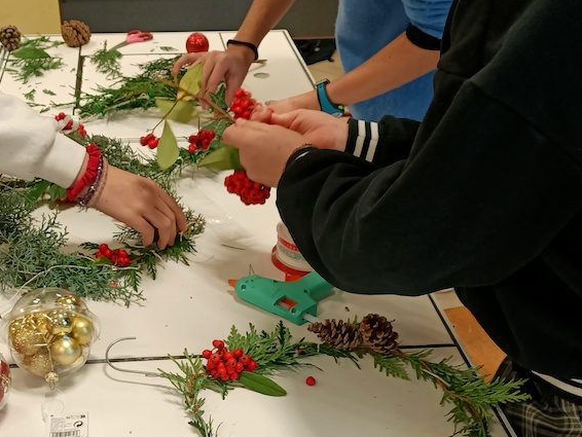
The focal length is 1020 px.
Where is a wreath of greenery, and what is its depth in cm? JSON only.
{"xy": [393, 364], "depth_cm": 115.9}
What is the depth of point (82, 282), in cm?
126.0
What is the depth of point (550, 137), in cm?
79.7
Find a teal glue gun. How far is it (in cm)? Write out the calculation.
Pixel: (285, 295)
Edge pixels: (233, 288), (331, 294)
Span in pixels = sqrt((331 - 233)^2 + (294 - 288)^2) = 98 px
Real span ≈ 11.8 cm
Depth = focal length * real span / span in pixels = 1020 * 11.8 / 98 = 122.8 cm
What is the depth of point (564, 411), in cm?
107.2
